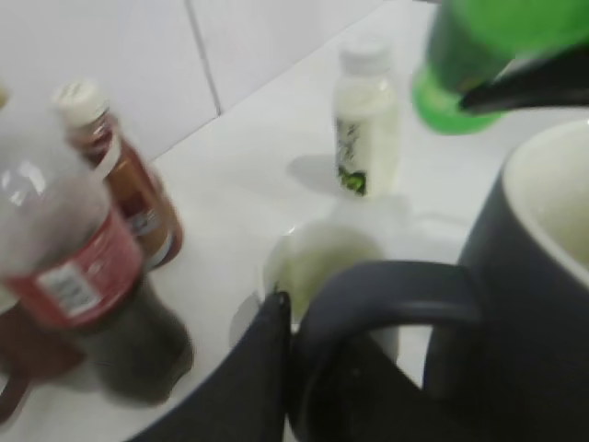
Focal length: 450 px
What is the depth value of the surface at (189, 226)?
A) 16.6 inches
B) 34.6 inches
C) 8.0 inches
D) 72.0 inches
A

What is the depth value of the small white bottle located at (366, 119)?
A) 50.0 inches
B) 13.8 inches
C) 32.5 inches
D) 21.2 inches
B

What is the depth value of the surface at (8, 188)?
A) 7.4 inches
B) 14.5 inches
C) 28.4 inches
A

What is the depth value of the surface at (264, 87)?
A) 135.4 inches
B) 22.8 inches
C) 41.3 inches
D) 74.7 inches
B

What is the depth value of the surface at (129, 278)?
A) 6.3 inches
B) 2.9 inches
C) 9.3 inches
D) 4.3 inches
C

